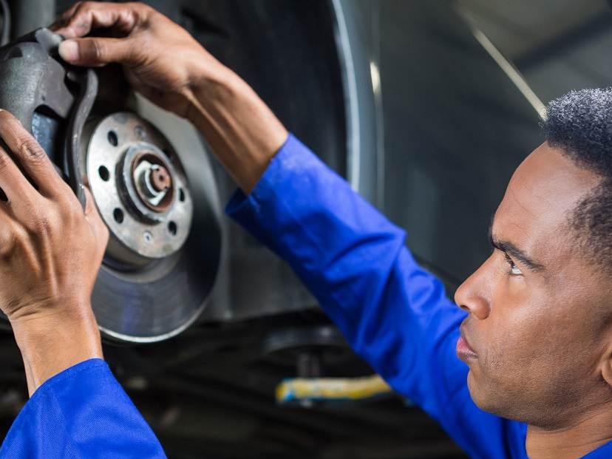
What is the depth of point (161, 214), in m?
0.93
